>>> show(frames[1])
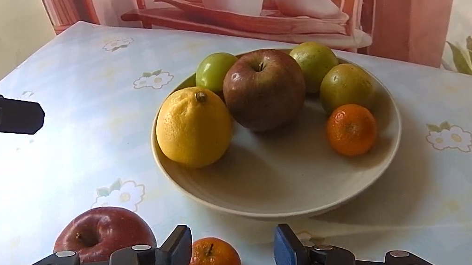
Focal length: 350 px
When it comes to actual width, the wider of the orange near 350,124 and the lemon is the lemon.
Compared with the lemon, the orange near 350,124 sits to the right in the photo.
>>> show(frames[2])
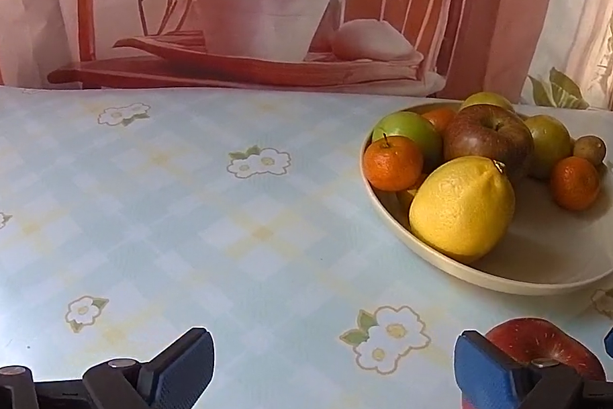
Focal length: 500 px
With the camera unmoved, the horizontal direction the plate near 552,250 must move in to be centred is left.
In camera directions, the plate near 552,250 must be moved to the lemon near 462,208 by 7.5 cm to the left, 2.6 cm up and 5.1 cm back.
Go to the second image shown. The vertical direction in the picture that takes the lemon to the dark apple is up.
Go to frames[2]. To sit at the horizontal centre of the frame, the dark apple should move left.
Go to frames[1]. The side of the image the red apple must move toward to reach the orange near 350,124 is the right.
